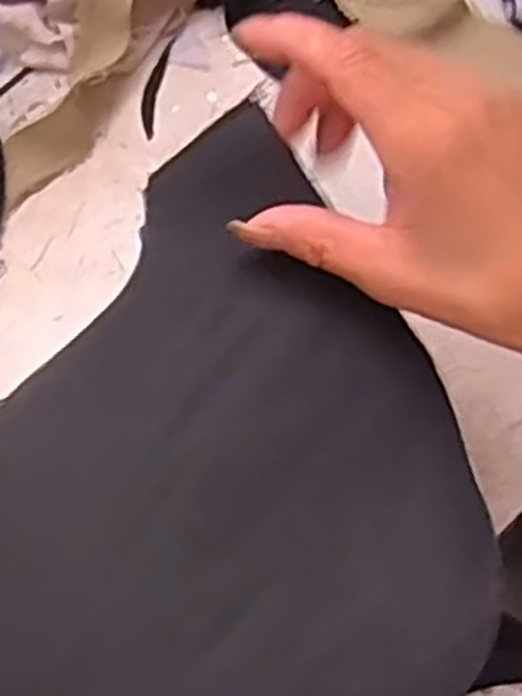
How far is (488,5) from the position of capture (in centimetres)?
52.0

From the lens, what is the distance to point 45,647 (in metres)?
0.29

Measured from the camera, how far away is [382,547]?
0.31 metres

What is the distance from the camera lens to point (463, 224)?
0.29m

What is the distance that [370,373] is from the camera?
1.075 feet

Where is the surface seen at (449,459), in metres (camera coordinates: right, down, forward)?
(0.066, 0.040, 0.327)

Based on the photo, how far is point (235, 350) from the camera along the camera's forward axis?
1.067ft

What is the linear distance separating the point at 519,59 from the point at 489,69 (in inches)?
0.76

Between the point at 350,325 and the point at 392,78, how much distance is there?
8.4 cm

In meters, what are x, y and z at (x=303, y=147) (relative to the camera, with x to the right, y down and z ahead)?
(0.015, -0.075, 0.353)

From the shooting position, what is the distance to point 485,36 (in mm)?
509

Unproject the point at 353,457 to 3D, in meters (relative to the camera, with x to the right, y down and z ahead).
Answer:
(0.032, 0.039, 0.320)

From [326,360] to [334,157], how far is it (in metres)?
0.08

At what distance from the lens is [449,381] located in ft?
1.46

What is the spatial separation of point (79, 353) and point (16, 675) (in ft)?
0.37

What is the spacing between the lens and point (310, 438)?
1.051ft
